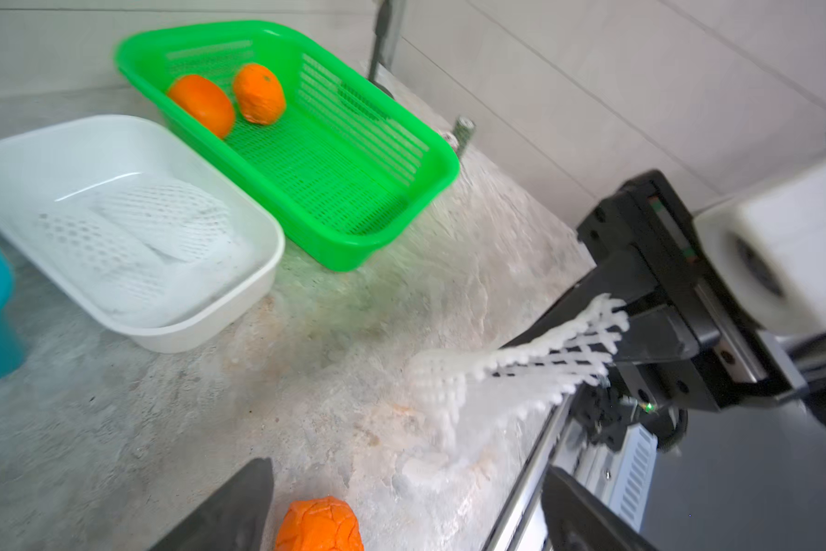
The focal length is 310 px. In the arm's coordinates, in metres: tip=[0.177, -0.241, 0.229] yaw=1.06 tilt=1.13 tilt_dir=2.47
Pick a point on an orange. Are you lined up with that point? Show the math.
Orange: at (319, 525)
Where the gripper would land if lowered vertically: (336, 508)
Gap right in the image ≈ -0.011 m
Gap up in the image ≈ -0.009 m
Image right, in the arm's axes = (cos(yaw), sin(yaw)) = (cos(1.06), sin(1.06)) = (0.489, 0.872)
Image up, in the arm's axes = (-sin(yaw), cos(yaw)) = (-0.872, 0.489)
Move = gap right × image right + gap up × image up = -0.011 × (0.489, 0.872) + (-0.009) × (-0.872, 0.489) = (0.002, -0.014) m
New position = tip + move = (0.177, -0.241) + (0.002, -0.014) = (0.179, -0.255) m
Distance to move = √(0.002² + (-0.014)²) = 0.014 m
Lined up (within 0.02 m)? 0.014 < 0.02, so yes
